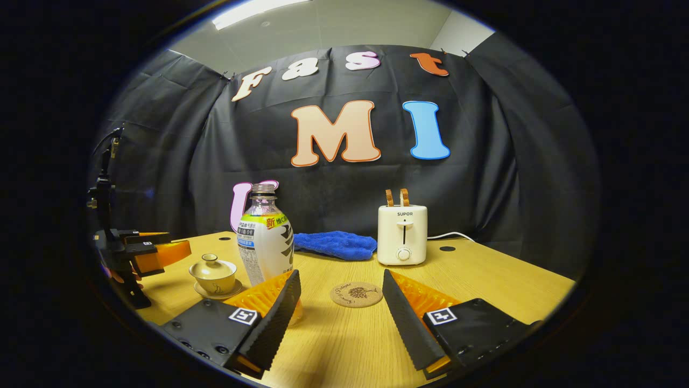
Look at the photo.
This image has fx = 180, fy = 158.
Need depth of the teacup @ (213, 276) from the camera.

Maybe 16.1 centimetres.

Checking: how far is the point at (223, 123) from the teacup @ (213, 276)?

Close to 114.4 centimetres.

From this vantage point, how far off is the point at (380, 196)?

Looks like 64.8 centimetres.

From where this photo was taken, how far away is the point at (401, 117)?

It's about 62.4 centimetres away.

